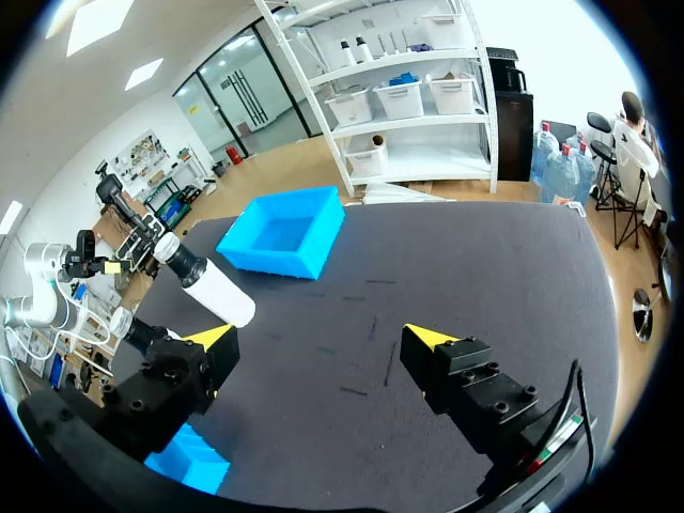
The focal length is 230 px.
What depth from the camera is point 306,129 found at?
3359mm

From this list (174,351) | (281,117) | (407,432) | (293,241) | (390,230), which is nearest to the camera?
(174,351)

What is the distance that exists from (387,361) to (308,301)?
15.8cm

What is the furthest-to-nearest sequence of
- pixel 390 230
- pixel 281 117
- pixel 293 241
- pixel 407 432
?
pixel 281 117
pixel 293 241
pixel 390 230
pixel 407 432

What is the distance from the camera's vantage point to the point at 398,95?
102.7cm

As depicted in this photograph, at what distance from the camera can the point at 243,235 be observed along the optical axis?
486mm

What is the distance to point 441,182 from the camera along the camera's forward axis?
146.7 cm

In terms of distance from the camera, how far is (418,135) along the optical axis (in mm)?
1573

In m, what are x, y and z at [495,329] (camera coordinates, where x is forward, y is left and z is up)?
(0.211, -0.204, -0.098)

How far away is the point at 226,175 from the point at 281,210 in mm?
4171

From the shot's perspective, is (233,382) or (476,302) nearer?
(476,302)

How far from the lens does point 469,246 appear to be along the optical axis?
30.2 centimetres

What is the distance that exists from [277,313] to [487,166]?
1624 mm

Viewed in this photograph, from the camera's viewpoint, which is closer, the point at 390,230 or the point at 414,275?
the point at 414,275

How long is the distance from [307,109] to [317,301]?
3563 mm

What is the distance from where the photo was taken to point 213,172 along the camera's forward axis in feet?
14.41

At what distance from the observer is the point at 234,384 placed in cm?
28.7

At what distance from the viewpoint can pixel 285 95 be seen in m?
2.93

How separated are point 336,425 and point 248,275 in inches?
13.37

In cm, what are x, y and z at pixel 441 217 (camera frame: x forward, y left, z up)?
(36.0, -19.7, 5.8)

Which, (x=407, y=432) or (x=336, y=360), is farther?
(x=336, y=360)

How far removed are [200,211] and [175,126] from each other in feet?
7.69

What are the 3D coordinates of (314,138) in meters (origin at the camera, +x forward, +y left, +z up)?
(3.380, 0.242, 1.832)
